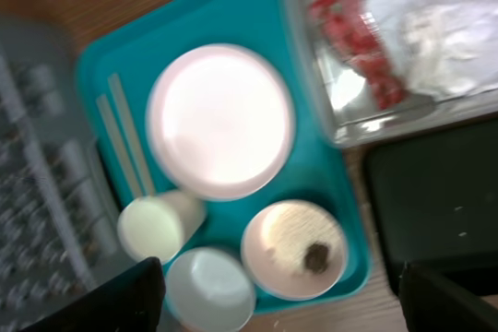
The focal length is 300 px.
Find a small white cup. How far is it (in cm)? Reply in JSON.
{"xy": [160, 219], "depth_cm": 32.8}
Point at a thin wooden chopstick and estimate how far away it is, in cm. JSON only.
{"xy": [103, 105], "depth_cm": 41.0}
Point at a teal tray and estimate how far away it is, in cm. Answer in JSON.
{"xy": [192, 23], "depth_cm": 37.0}
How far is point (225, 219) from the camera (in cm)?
40.6
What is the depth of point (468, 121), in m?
0.325
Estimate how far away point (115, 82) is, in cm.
40.3
